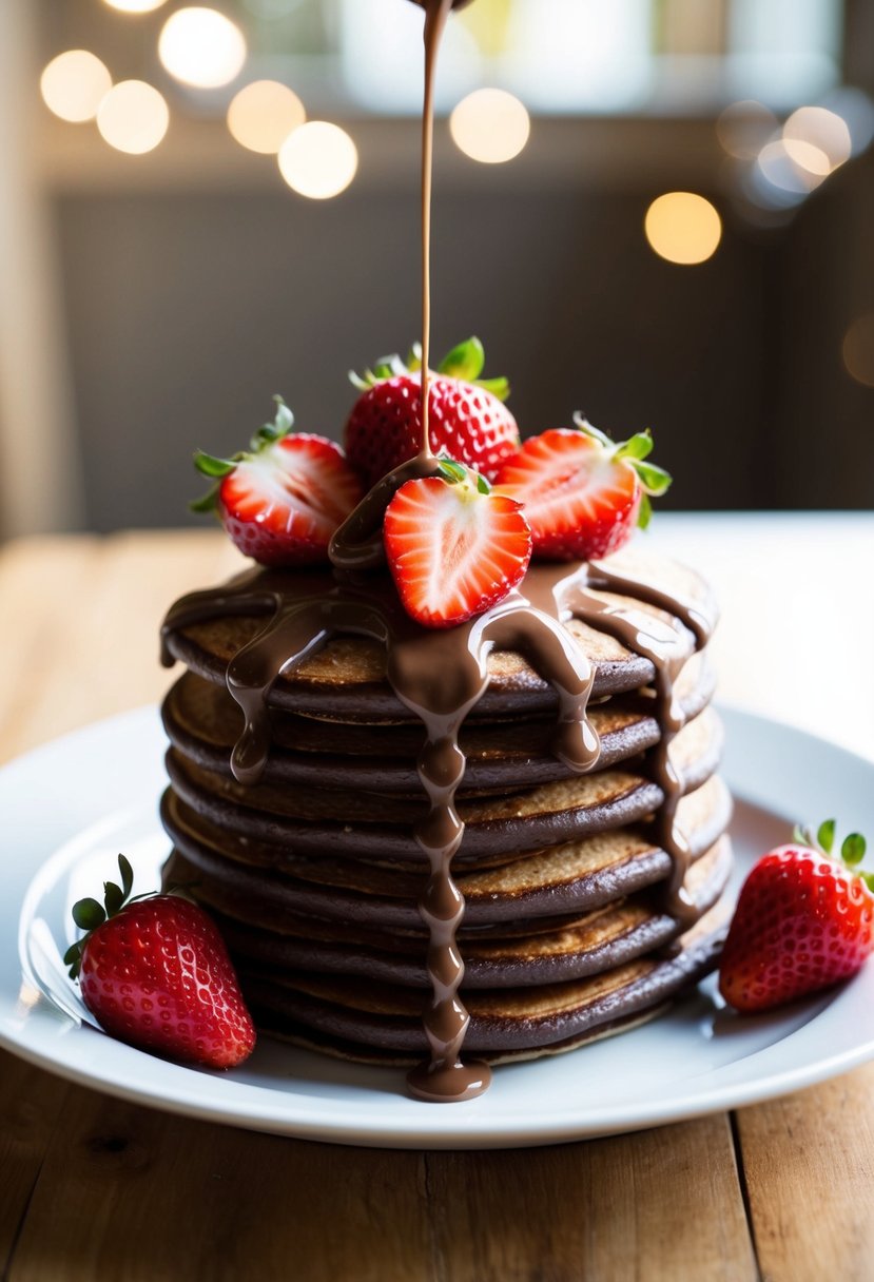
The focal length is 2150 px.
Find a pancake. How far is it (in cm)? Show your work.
Position in the image: (450, 807)
Edge pixels: (170, 779), (723, 830)
Apparent size = sqrt((723 - 170)^2 + (830 - 779)^2) = 555 px
Real size ≈ 10.7 cm
Distance from the camera = focal length * real size / apparent size = 2150 * 10.7 / 555 = 41.5 cm
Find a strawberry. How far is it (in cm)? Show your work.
Position in the image: (159, 975)
Edge pixels: (84, 899), (241, 1061)
Apparent size = sqrt((241 - 84)^2 + (1061 - 899)^2) = 226 px
Real size ≈ 4.2 cm
Distance from the camera = focal length * real size / apparent size = 2150 * 4.2 / 226 = 40.0 cm
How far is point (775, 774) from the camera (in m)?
0.51
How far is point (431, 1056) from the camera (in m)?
0.41
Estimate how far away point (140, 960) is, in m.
0.40
